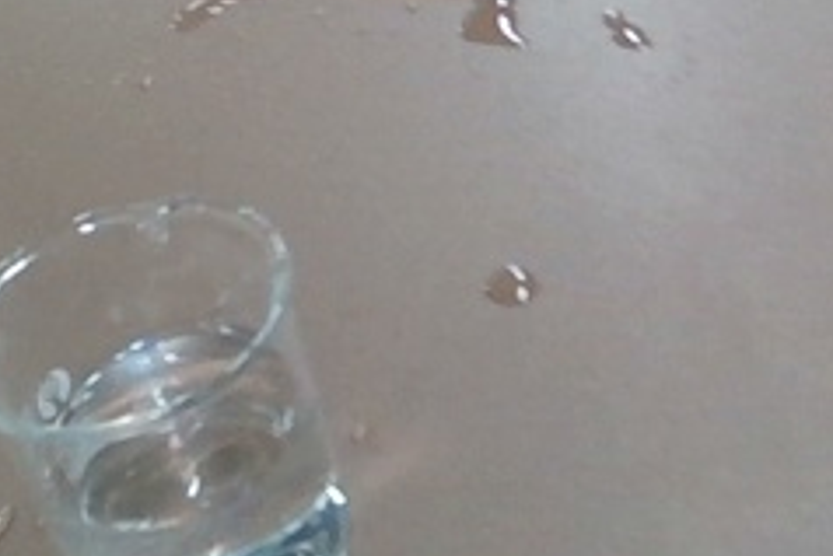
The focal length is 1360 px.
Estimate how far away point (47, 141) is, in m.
0.345
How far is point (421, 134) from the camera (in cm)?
32.4
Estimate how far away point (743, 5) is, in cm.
35.5
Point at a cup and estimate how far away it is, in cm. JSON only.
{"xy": [131, 351], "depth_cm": 24.6}
